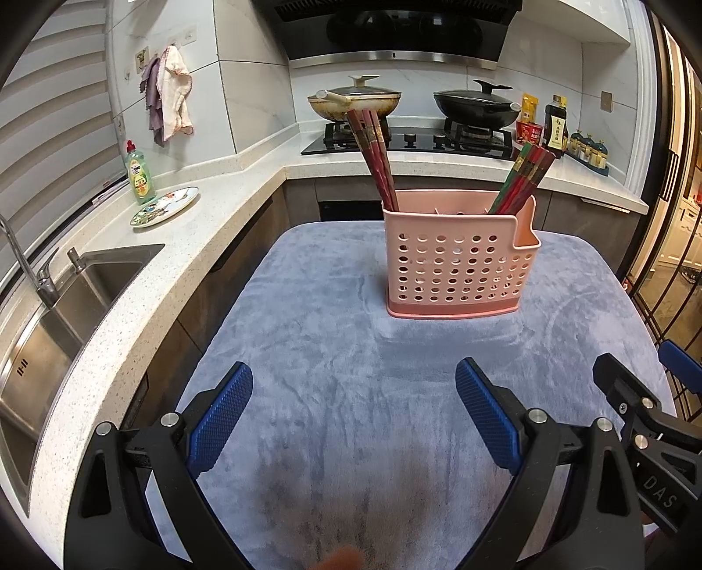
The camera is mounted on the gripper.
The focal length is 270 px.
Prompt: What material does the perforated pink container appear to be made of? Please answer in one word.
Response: Plastic

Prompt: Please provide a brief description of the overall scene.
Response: The photo shows a kitchen with a pale, speckled counter running along the left side and the back, with a sink at the left and a stove beneath a dark range hood. In the foreground, a blue-grey surface holds a pink container with bundles of chopsticks standing in it. Black gripper jaws with blue pads extend into view from the lower edge.

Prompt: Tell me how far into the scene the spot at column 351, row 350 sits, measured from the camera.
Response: Around 30.8 cm.

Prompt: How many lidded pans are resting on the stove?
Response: Two lidded pans

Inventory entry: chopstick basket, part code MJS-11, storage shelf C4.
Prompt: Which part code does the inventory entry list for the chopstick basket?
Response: The part code listed for the chopstick basket is MJS-11.

